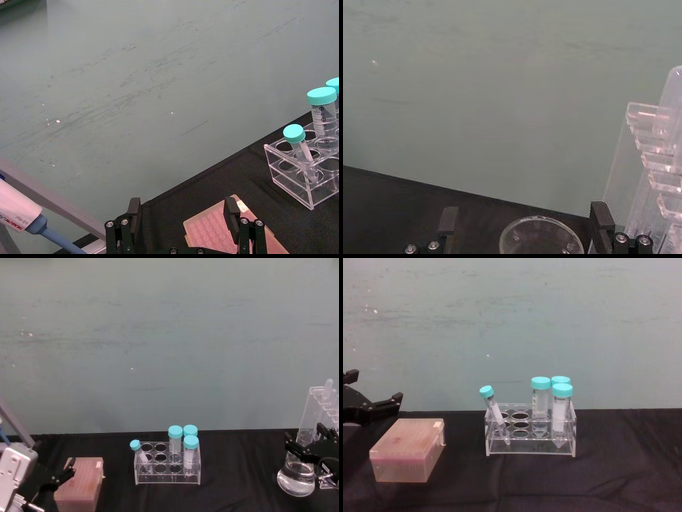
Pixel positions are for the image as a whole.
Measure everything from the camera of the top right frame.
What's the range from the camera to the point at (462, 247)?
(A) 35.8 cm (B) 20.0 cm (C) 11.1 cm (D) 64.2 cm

A

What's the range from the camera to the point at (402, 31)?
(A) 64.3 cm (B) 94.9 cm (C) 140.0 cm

A

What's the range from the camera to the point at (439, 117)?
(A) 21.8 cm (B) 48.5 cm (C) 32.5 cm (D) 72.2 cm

D

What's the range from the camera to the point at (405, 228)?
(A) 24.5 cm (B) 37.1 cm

B

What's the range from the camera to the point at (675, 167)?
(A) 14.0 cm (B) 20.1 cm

B

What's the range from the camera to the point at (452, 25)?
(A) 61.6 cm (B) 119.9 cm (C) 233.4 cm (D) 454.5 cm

A

